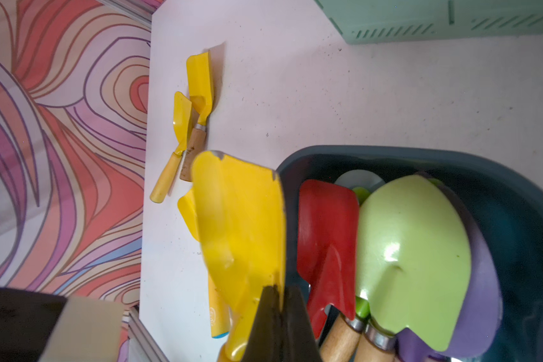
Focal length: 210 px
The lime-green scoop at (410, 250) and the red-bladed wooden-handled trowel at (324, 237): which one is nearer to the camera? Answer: the lime-green scoop
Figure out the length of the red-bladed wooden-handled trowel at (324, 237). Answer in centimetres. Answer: 11.0 centimeters
